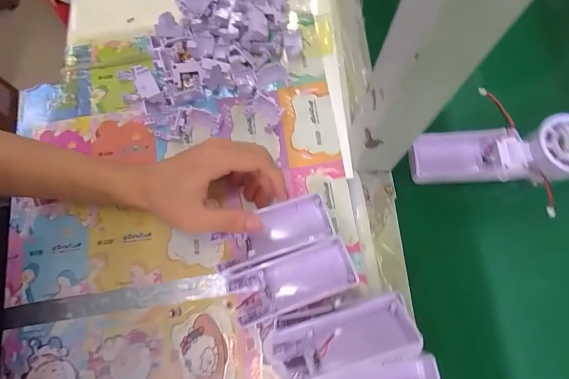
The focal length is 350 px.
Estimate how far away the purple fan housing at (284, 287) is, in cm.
30.4
